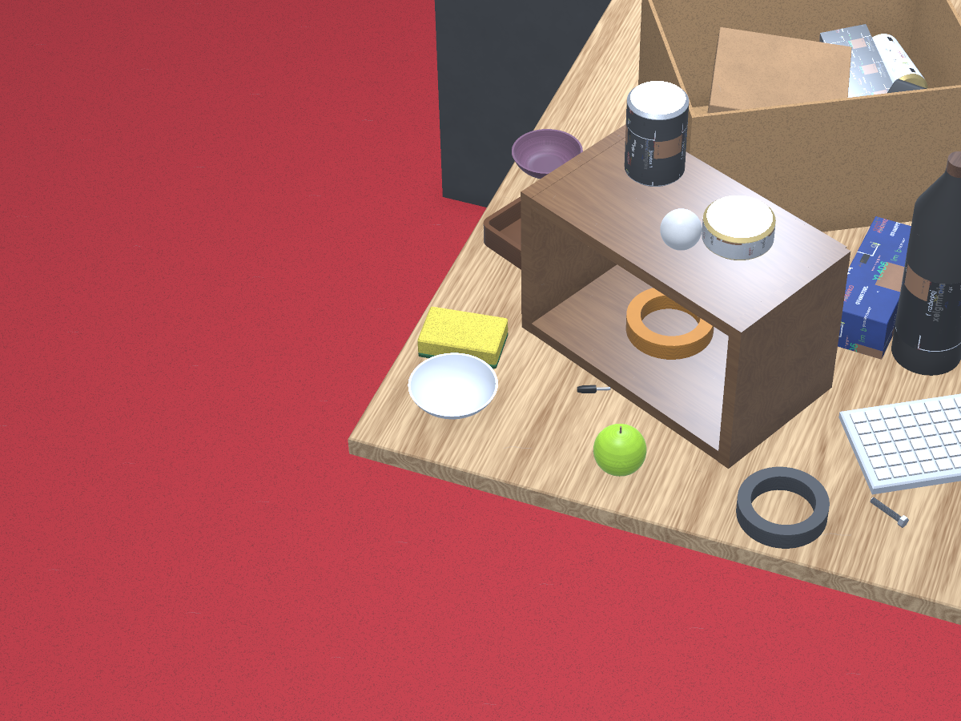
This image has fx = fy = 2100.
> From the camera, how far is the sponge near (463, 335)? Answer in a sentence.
Measured from the camera, the sponge near (463, 335) is 2.65 m away.
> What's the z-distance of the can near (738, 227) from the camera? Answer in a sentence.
The image puts the can near (738, 227) at a depth of 2.44 m.
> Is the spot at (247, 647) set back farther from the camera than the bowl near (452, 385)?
yes
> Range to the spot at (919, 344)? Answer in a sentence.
The estimated depth of the spot at (919, 344) from the camera is 2.60 m.
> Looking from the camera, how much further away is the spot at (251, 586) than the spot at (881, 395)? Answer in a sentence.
The extra depth of the spot at (251, 586) over the spot at (881, 395) is 0.96 m.
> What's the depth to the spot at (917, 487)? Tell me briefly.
The depth of the spot at (917, 487) is 2.49 m.
